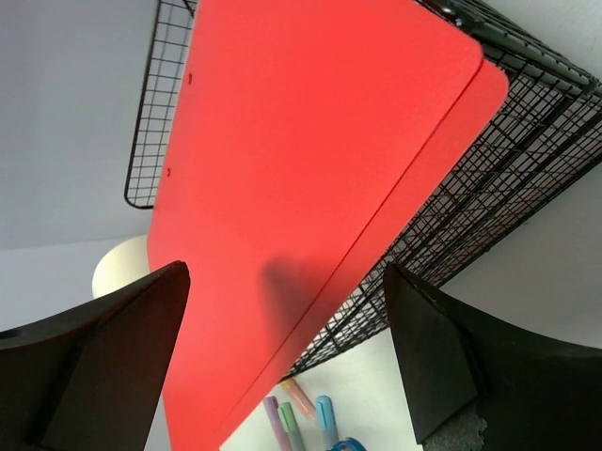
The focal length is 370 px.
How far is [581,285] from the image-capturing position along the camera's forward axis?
28.2 cm

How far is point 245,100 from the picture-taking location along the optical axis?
0.180 m

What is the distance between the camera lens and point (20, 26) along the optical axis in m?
0.435

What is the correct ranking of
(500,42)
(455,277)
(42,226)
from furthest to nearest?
1. (42,226)
2. (455,277)
3. (500,42)

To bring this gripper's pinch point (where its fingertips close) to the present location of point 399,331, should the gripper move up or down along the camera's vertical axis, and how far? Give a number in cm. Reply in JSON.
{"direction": "down", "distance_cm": 1.9}

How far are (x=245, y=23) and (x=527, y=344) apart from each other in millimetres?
185

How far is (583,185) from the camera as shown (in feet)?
0.902

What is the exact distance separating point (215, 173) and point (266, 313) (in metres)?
0.100

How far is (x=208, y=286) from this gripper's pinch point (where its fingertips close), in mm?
85

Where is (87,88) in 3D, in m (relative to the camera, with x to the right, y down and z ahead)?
(-0.320, -0.214, 0.547)

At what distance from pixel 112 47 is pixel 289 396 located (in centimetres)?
60.6

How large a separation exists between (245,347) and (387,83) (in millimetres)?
128

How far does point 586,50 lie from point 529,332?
0.282 metres

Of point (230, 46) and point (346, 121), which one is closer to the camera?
point (346, 121)

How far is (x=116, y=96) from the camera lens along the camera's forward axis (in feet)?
1.896

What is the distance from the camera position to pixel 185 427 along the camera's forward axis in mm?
255

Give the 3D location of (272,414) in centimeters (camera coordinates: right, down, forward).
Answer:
(-5.3, 33.4, 66.5)

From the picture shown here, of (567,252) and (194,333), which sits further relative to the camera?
(567,252)

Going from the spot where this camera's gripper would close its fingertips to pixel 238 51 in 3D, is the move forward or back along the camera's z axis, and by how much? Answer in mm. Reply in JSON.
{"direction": "forward", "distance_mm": 42}

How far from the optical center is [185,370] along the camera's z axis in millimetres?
257

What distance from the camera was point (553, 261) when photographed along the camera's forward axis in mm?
296

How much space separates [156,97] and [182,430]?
1.737 ft

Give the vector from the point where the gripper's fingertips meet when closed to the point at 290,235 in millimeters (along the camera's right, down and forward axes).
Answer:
(2, -15, -12)

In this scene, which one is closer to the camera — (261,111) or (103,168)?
(261,111)

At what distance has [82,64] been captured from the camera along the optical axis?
50.6 centimetres

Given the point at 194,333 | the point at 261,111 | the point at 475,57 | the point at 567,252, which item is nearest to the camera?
the point at 475,57

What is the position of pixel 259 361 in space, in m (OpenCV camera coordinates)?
(-0.018, 0.056, 0.159)
